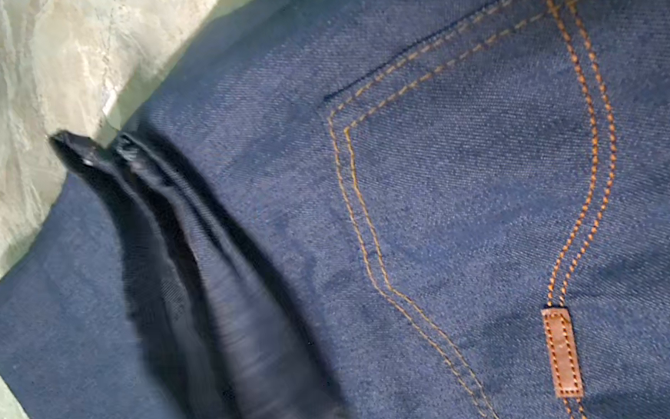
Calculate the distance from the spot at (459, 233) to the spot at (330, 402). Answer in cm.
Close to 11.1 cm.

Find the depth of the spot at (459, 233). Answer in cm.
16.0 cm from the camera.

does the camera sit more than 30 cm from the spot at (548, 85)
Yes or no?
No

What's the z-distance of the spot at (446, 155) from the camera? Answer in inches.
Maybe 5.8 in.

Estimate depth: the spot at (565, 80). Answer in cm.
Around 11.7 cm.

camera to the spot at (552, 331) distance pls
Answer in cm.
The camera is 15.6 cm from the spot at (552, 331).

